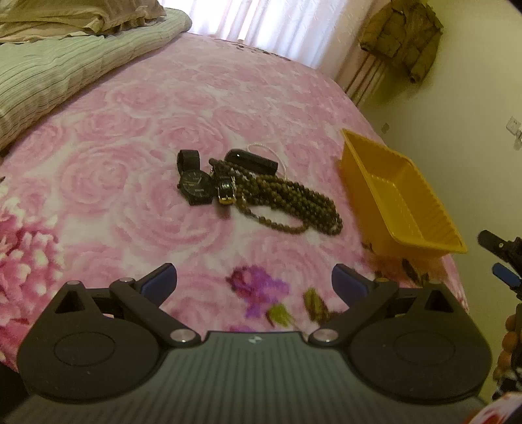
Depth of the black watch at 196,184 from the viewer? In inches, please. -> 10.8 in
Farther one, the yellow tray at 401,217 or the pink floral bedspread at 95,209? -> the yellow tray
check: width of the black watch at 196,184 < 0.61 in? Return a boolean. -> false
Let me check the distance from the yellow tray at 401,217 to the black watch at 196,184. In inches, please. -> 14.8 in
